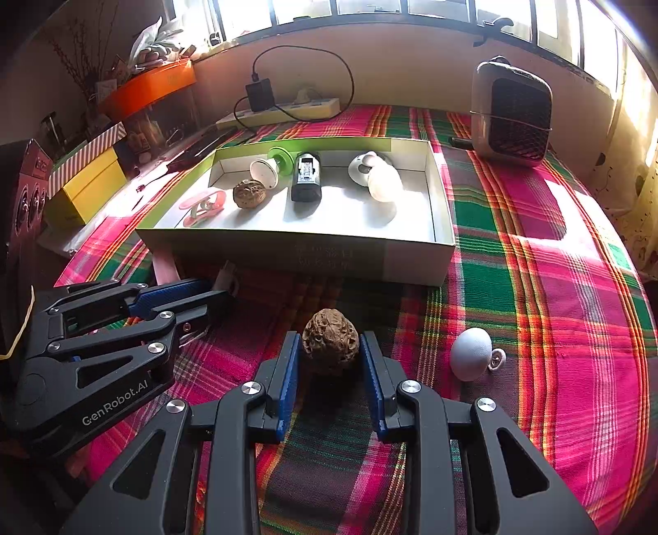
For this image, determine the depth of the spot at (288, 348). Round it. That's 10cm.
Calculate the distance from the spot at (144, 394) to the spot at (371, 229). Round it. Just about 17cm.
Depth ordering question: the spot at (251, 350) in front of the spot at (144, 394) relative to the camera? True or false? false
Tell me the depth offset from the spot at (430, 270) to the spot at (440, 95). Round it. Looks like 25cm.
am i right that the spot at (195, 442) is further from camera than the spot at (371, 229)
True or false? false
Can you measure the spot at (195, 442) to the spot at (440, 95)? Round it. That's roughly 60cm.
